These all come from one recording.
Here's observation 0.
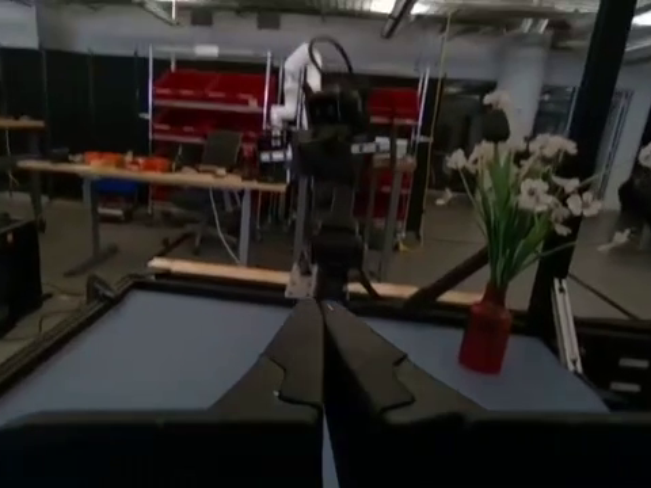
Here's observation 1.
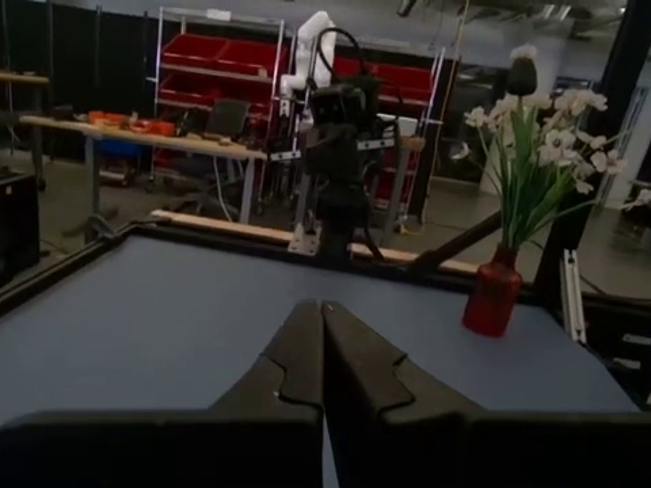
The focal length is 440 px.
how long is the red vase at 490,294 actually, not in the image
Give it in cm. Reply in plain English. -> I'd guess 12.0 cm.
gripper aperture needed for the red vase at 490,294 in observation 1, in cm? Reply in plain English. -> Around 5.4 cm across.
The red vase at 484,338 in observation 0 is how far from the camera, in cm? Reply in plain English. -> Roughly 61.5 cm from the viewpoint.
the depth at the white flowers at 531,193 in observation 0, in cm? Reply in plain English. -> Estimated at 49.6 cm.
